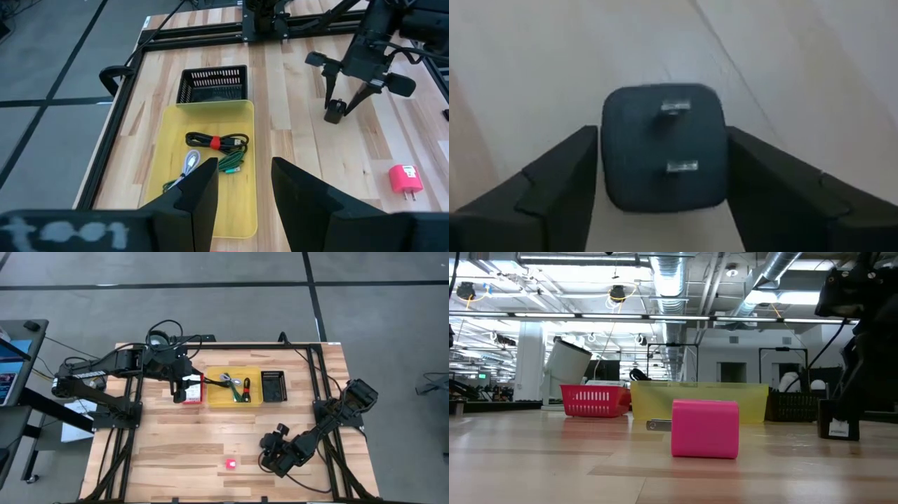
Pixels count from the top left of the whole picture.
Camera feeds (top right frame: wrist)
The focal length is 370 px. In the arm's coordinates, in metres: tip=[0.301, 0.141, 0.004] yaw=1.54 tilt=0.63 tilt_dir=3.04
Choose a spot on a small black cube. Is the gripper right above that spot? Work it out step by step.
Small black cube: pixel (664, 148)
Going straight down, the gripper lands at: (659, 138)
Error right in the picture ≈ -0.001 m
Error up in the picture ≈ -0.004 m
Picture right, in the arm's axes = (cos(yaw), sin(yaw)) = (cos(1.54), sin(1.54)) = (0.031, 1.000)
Picture up, in the arm's axes = (-sin(yaw), cos(yaw)) = (-1.000, 0.031)
Move = error right * picture right + error up * picture up = -0.001 * (0.031, 1.000) + (-0.004) * (-1.000, 0.031) = (0.004, -0.001) m
New position = tip + move = (0.301, 0.141) + (0.004, -0.001) = (0.305, 0.140) m
Length of the move = sqrt(0.004^2 + (-0.001)^2) = 0.004 m
Lined up (within 0.02 m)? 0.004 < 0.02, so yes
